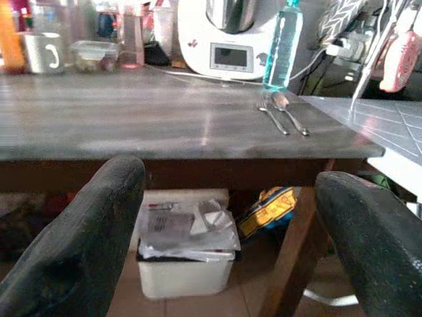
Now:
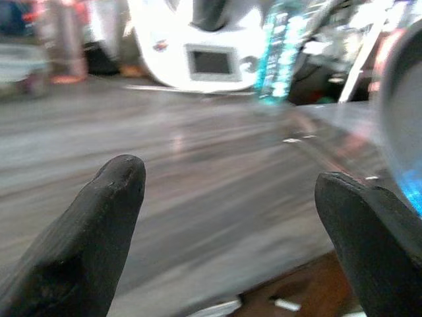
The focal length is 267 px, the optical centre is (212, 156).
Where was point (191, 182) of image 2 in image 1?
[172, 117]
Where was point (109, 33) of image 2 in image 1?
[166, 36]
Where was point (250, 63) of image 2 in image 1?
[262, 59]
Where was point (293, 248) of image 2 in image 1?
[208, 147]
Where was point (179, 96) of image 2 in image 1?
[204, 80]
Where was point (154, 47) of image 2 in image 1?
[188, 44]
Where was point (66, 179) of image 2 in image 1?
[107, 107]
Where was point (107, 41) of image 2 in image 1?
[163, 42]
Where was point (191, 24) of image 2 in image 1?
[220, 28]
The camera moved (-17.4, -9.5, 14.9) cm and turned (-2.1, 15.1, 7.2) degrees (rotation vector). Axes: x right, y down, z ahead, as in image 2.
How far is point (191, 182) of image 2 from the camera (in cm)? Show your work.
Match in image 1: (172, 117)
Lens distortion: small
Corrected for the turn = (172, 117) rotated by (2.1, -15.1, -7.2) degrees = (89, 114)
Disparity in x = 89 − 191 = -102 px
Pixels from centre = 89 − 212 = -123 px
Depth = (focal length × move right − pixels from centre × move ahead) ÷ disparity = (267 × (-17.4) − (-123) × 14.9) ÷ (-102) = (-4645.8 − (-1832.7)) ÷ (-102) = -2813.1 ÷ (-102) = 27.6 cm
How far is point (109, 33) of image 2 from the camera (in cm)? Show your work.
Match in image 1: (166, 36)
Lens distortion: small
Corrected for the turn = (166, 36) rotated by (2.1, -15.1, -7.2) degrees = (69, 24)
Disparity in x = 69 − 109 = -40 px
Pixels from centre = 69 − 212 = -143 px
Depth = (focal length × move right − pixels from centre × move ahead) ÷ disparity = (267 × (-17.4) − (-143) × 14.9) ÷ (-40) = (-4645.8 − (-2130.7)) ÷ (-40) = -2515.1 ÷ (-40) = 62.9 cm
